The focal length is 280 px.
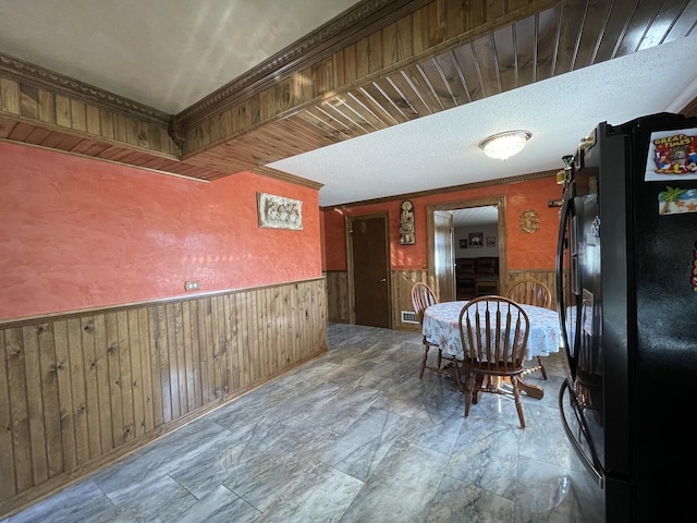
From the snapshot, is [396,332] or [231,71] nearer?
[231,71]

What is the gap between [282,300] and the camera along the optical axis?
3.27m

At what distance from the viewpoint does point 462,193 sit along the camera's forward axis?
4.30 m

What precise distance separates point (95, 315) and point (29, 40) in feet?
4.88

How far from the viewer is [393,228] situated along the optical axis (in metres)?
4.90

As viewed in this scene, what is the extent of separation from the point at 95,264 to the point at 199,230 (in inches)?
30.2

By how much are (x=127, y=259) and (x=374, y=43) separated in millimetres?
2104

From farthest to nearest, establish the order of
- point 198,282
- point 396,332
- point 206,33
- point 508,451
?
point 396,332
point 198,282
point 508,451
point 206,33

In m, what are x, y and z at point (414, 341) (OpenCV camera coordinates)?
(0.98, 1.19, 4.19)

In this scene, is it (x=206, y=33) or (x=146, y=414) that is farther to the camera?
(x=146, y=414)

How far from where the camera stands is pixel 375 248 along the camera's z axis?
5.07 metres

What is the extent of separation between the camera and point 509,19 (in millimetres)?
926

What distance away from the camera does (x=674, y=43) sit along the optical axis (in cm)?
135

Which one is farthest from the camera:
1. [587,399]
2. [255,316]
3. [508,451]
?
[255,316]

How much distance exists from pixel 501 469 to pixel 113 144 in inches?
119

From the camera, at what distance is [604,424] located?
84cm

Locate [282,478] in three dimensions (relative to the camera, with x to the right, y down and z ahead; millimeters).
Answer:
(-390, 1287, 1670)

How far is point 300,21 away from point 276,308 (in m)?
2.60

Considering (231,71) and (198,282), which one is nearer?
(231,71)

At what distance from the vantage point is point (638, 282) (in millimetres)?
800

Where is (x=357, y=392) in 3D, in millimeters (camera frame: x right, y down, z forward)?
(87, 1234, 2650)

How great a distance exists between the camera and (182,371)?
7.57 ft

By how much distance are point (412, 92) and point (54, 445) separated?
280 centimetres
